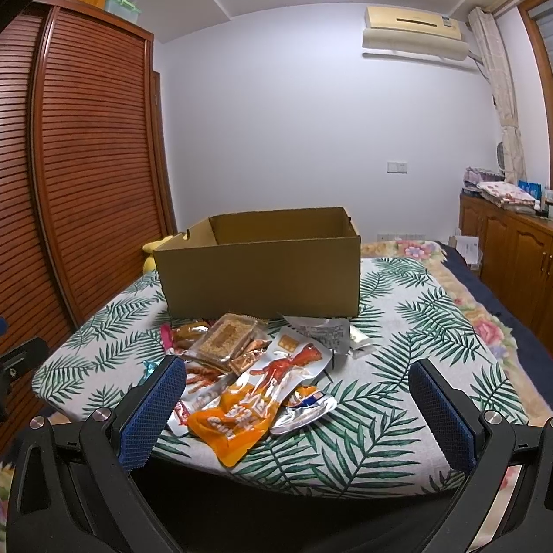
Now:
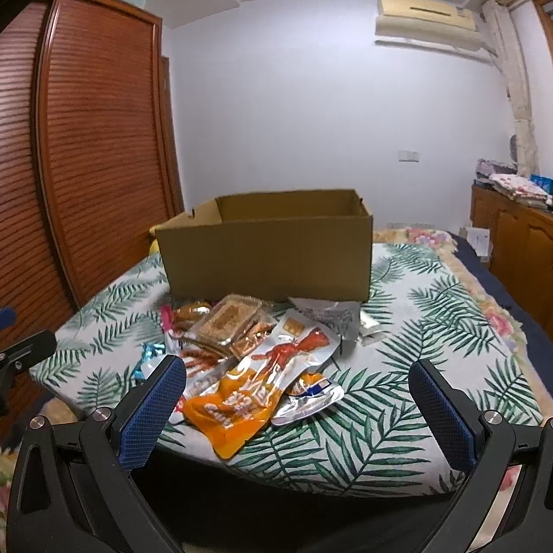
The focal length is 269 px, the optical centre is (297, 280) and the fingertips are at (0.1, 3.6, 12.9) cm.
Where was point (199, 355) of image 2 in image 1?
[200, 372]
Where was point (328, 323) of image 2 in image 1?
[320, 339]
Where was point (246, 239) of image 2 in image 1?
[241, 260]
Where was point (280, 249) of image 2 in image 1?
[273, 269]
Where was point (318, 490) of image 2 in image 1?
[317, 494]
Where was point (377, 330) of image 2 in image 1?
[367, 344]
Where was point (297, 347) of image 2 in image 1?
[292, 362]
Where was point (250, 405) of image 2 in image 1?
[250, 417]
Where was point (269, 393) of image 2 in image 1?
[267, 405]
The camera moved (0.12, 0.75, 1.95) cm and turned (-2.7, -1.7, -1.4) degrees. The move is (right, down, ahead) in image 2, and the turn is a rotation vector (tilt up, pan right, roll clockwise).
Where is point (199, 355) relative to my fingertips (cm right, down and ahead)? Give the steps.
Same point in image 1: (200, 372)
Lens distortion: too large to triangulate
Depth ≈ 26.0 cm
Right of the camera ≈ -10.2 cm
Down from the camera ≈ 7.8 cm
Offset = (right, down, depth) - fingertips = (-10.2, 7.8, 26.0) - (0.1, 3.6, 12.9) = (-10.3, 4.2, 13.1) cm
Between the fingers? no
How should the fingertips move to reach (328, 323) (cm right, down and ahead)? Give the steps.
Same point in image 1: (320, 339)
Lens distortion: small
Corrected for the turn = (320, 339) rotated by (2.7, 1.7, 1.4) degrees = (327, 327)
Shift in y = 327 - 323 = 4 px, too small to triangulate
Depth ≈ 28.4 cm
Right of the camera = (x - centre x) × depth / focal length = (328 - 297) × 28.4 / 269 = 3.3 cm
Down from the camera = (y - centre y) × depth / focal length = (323 - 280) × 28.4 / 269 = 4.5 cm
Offset = (right, down, depth) - fingertips = (3.3, 4.5, 28.4) - (0.1, 3.6, 12.9) = (3.2, 0.9, 15.5) cm
Between the fingers? no
